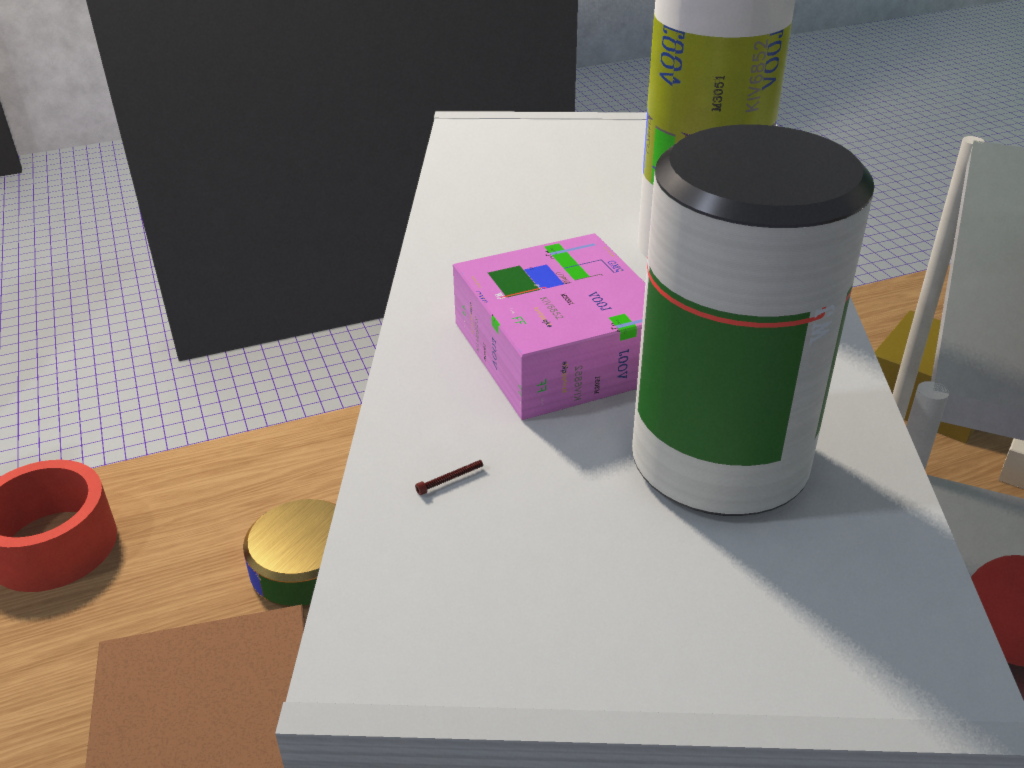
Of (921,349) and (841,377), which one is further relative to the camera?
(921,349)

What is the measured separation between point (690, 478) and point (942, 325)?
0.226 meters

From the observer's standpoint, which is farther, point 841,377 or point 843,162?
point 841,377

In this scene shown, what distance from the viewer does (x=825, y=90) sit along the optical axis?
10.695ft

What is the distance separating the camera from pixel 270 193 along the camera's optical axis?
195.4cm

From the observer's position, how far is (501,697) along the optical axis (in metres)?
0.299

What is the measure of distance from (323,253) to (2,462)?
0.719 meters

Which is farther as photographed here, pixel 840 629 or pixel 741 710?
pixel 840 629

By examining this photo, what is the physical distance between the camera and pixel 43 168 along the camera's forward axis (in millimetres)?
2847

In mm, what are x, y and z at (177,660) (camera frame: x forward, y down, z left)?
(633, 173, 210)

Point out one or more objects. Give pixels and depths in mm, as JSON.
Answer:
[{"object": "can", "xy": [744, 312], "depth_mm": 303}]

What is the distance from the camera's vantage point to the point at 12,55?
108.93 inches

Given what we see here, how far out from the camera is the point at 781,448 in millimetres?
337

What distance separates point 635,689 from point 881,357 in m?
0.668

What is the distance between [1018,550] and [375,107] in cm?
149.1

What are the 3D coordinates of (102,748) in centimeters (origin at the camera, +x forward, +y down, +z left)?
(58.4, 21.1, 23.7)

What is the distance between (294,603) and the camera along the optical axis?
73.5cm

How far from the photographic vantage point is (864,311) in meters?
1.052
